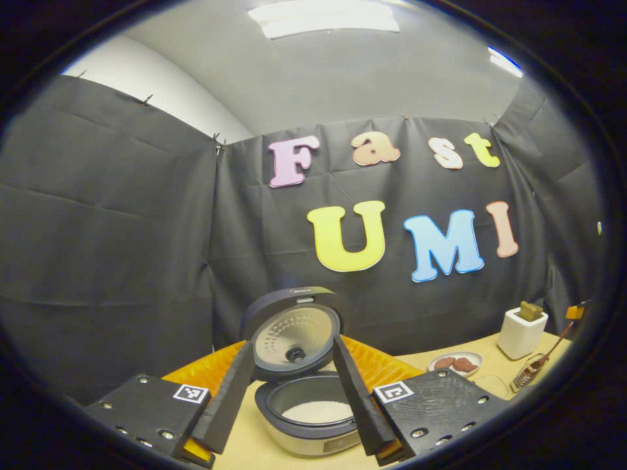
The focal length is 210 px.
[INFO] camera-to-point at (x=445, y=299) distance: 75cm
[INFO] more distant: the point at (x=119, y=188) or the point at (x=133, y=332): the point at (x=119, y=188)
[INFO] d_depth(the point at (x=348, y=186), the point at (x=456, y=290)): 25cm
